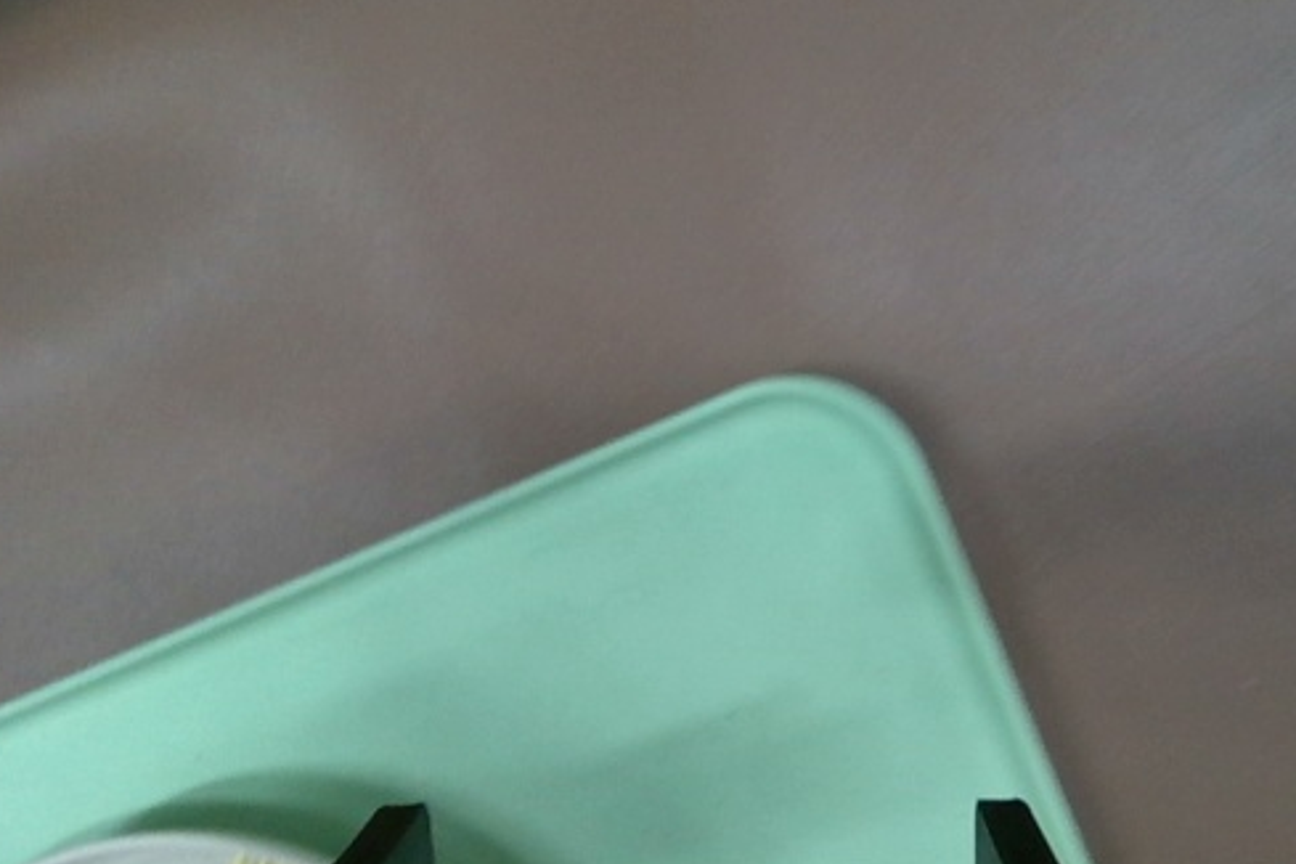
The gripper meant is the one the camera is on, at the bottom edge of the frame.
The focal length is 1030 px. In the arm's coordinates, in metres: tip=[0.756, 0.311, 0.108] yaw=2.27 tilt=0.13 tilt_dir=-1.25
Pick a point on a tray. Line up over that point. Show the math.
Tray: pixel (687, 685)
Spot straight below the gripper: (775, 656)
Error right in the image ≈ -0.023 m
Error up in the image ≈ -0.008 m
Image right, in the arm's axes = (cos(yaw), sin(yaw)) = (cos(2.27), sin(2.27)) = (-0.644, 0.765)
Image up, in the arm's axes = (-sin(yaw), cos(yaw)) = (-0.765, -0.644)
Move = error right × image right + error up × image up = -0.023 × (-0.644, 0.765) + (-0.008) × (-0.765, -0.644) = (0.021, -0.012) m
Goal = tip + move = (0.756, 0.311) + (0.021, -0.012) = (0.777, 0.299) m
Distance to move = √(0.021² + (-0.012)²) = 0.024 m
Lined up before the move (within 0.02 m)? 0.024 ≥ 0.02, so no
